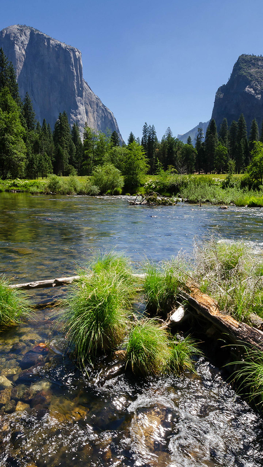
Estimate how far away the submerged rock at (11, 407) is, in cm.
274.6
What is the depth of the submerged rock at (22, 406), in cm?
275.8
